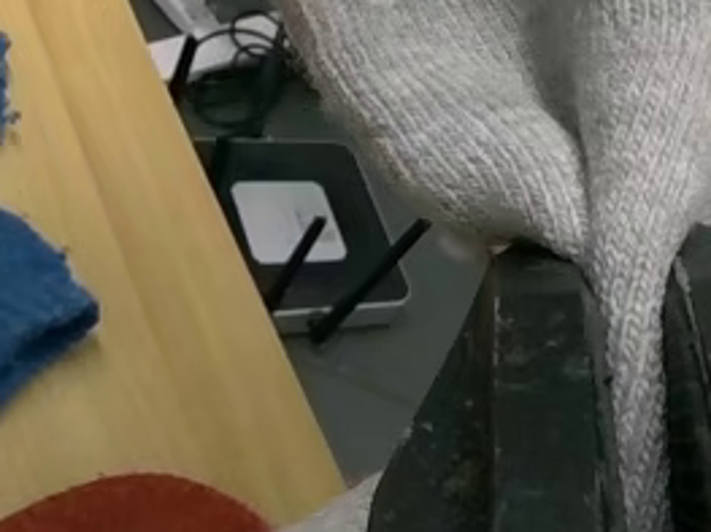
**Question:** How much distance separates the camera from the grey sock at 658,41?
**Answer:** 9.2 centimeters

**Question:** The surface at 431,122 is less than 20 centimeters from camera, true? Return a boolean.
**Answer:** True

**Question:** Which is at less depth: the surface at 682,376 or the surface at 244,341?
**Answer:** The surface at 682,376

**Question:** Which is the more distant of the surface at 279,436 and the surface at 590,176?
**Answer:** The surface at 279,436

